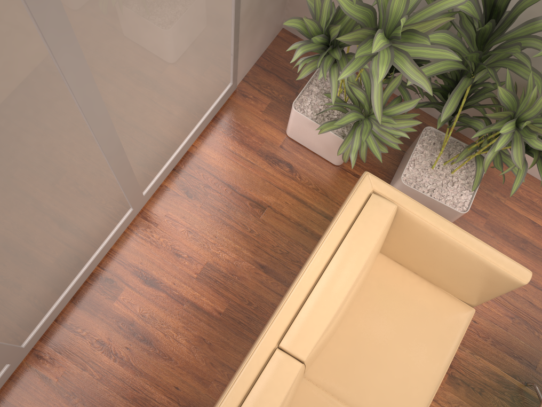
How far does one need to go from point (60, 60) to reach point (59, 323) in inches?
62.3

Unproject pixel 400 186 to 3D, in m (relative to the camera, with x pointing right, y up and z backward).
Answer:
(0.75, 0.09, -2.75)

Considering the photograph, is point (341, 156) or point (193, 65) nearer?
point (193, 65)

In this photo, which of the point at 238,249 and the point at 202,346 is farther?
the point at 238,249

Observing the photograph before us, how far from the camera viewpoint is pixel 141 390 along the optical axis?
244 centimetres

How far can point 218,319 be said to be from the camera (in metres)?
2.62

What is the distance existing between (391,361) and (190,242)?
4.29ft

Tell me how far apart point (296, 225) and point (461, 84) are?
1207 millimetres

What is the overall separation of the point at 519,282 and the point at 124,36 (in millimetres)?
1894

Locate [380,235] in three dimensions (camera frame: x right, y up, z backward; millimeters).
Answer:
(467, -138, -2006)

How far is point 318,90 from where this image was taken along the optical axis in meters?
2.90

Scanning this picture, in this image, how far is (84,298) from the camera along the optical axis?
8.52 feet

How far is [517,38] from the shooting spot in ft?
6.32

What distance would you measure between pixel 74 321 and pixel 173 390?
0.67m

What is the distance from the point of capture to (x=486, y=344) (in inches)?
107

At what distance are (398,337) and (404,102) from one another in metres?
1.13

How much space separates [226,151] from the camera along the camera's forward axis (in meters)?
3.01

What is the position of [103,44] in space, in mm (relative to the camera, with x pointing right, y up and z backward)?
(-576, 545, -1677)

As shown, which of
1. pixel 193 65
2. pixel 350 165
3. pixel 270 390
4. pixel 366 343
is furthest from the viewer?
pixel 350 165

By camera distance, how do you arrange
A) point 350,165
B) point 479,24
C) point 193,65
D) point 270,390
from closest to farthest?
point 270,390 < point 479,24 < point 193,65 < point 350,165

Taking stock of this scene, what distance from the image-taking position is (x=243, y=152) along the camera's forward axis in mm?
3021

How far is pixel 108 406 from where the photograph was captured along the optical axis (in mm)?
2398

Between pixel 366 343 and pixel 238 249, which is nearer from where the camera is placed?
pixel 366 343
